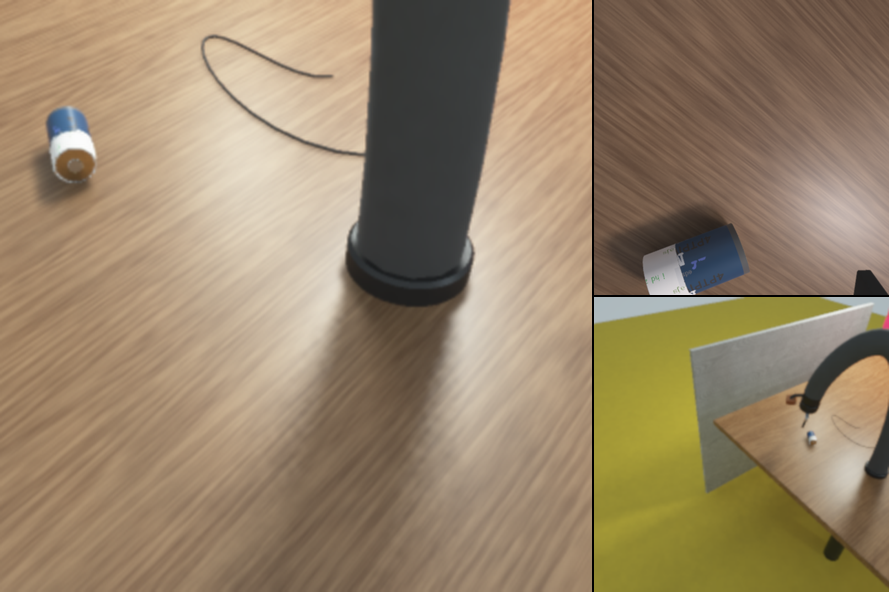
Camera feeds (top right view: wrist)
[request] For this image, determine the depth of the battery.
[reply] 18.0 centimeters
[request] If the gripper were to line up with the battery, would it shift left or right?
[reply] Left
